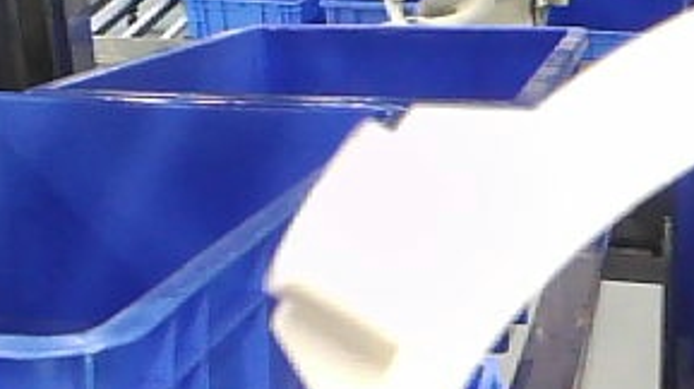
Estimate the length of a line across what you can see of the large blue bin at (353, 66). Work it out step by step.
Actual size: about 35.2 cm
Endpoints: (121, 66), (575, 66)
Size in pixels = 575 - 121 = 454 px
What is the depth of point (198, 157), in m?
0.755
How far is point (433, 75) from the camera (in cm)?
115.0
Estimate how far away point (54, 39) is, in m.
1.043
